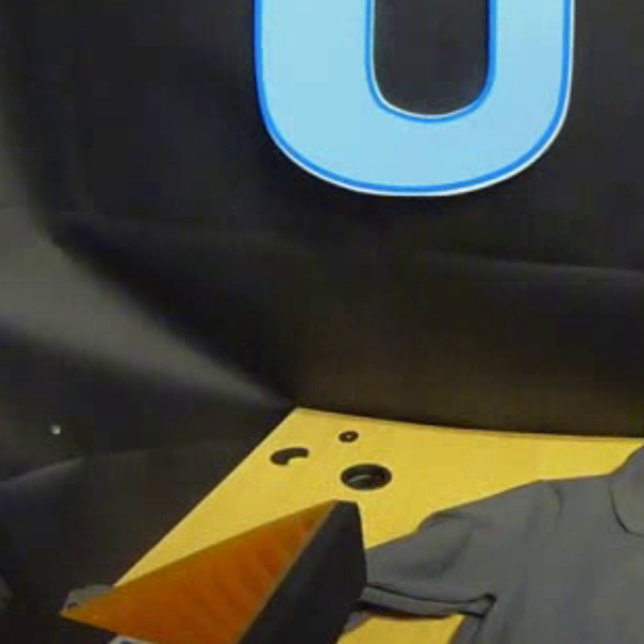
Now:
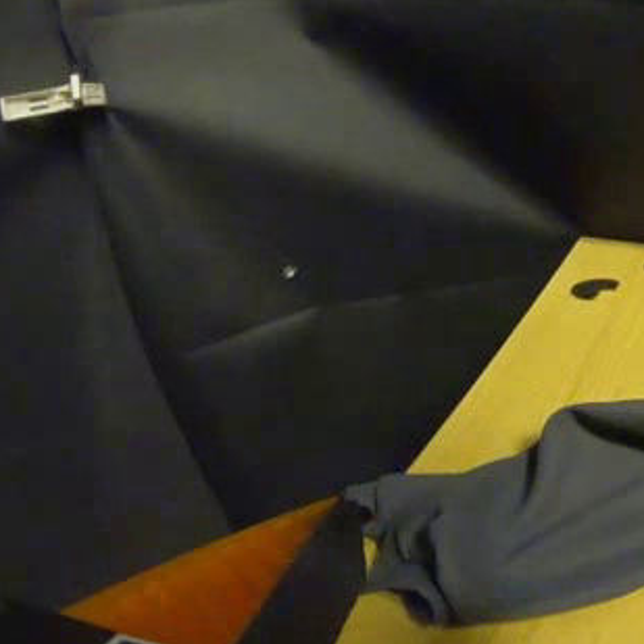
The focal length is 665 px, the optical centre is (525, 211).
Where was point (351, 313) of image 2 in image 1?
[104, 467]
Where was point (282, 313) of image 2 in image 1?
[53, 461]
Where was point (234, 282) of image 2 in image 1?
[11, 439]
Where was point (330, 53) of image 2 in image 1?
[69, 255]
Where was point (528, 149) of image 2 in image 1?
[227, 338]
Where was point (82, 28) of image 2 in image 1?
out of view
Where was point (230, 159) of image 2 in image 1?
out of view
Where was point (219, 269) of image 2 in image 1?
out of view
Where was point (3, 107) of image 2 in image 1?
out of view
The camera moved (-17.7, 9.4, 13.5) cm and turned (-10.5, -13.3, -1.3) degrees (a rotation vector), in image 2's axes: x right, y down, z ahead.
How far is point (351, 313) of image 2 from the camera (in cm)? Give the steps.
Match in image 1: (104, 467)
Lens distortion: too large to triangulate
Depth by eye ≈ 67.5 cm
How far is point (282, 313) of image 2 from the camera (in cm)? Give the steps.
Match in image 1: (53, 461)
Lens distortion: too large to triangulate
Depth by eye ≈ 64.1 cm
